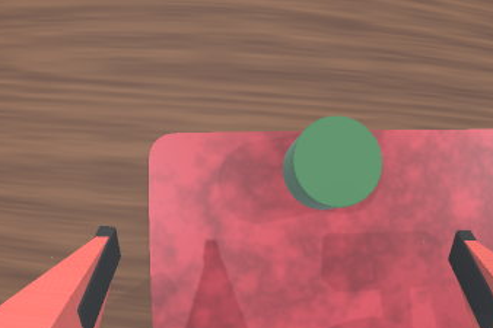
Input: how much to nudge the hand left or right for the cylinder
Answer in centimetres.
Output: right: 2.6 cm
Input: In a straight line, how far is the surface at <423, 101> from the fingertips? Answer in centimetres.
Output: 16.9 cm
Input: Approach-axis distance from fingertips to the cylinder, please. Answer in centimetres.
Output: 8.0 cm
